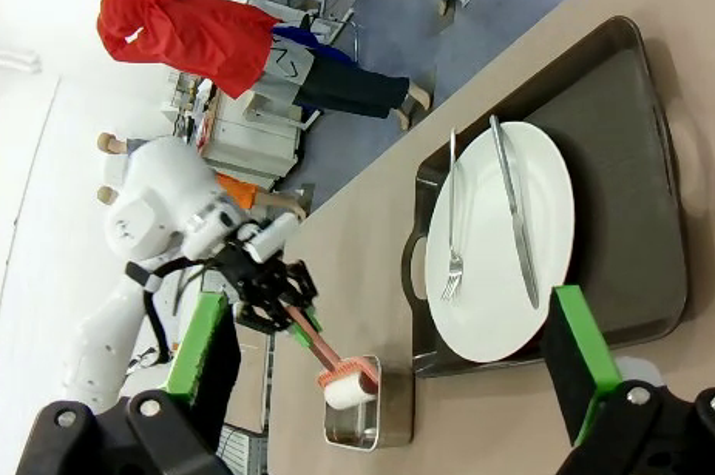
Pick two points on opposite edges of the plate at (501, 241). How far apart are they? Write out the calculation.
Physical size ≈ 25.5 cm
Edge pixels: (476, 360), (524, 122)
Size in pixels = √((524 − 476)² + (360 − 122)²) = 243 px
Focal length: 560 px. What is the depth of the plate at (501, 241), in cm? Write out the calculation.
Distance from the camera = focal length × physical size / size in pixels = 560 × 25.5 / 243 = 58.8 cm
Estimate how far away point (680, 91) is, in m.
0.43
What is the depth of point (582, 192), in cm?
50.9
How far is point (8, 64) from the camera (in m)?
4.64
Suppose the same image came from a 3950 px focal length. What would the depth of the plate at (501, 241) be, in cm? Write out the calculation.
Distance from the camera = focal length × physical size / size in pixels = 3950 × 25.5 / 243 = 414.5 cm
